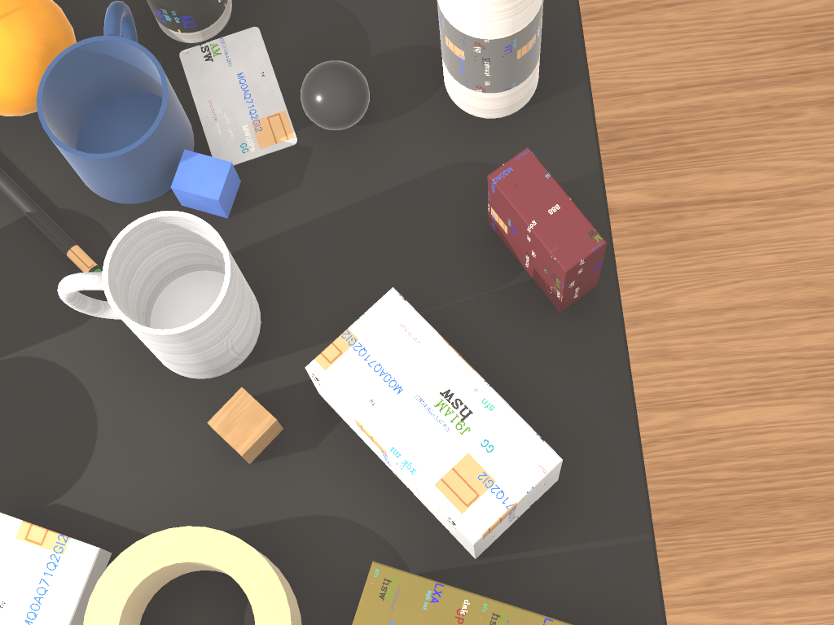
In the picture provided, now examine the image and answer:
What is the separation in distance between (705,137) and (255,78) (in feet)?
3.520

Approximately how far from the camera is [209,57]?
3.209ft

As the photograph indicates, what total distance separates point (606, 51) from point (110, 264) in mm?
1250

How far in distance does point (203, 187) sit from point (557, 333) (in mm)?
231

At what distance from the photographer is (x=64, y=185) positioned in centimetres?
96.1

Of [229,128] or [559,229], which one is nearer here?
[559,229]

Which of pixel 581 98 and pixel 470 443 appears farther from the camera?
pixel 581 98

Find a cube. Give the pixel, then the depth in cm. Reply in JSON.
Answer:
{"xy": [245, 425], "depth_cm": 88.6}

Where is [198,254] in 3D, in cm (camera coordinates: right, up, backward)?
(-12.9, 3.4, -90.5)

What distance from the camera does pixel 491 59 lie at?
0.872m

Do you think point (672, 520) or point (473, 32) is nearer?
point (473, 32)

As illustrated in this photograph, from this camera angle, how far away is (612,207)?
6.292ft

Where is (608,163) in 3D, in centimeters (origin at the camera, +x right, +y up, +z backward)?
(24.2, 18.8, -193.3)

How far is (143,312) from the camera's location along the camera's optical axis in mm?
913

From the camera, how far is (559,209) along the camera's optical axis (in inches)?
33.45

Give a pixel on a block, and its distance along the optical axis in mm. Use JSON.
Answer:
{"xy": [206, 183], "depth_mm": 921}

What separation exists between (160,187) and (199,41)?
10.5cm

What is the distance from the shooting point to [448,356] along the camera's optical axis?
844 mm

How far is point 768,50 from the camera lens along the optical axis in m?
1.962
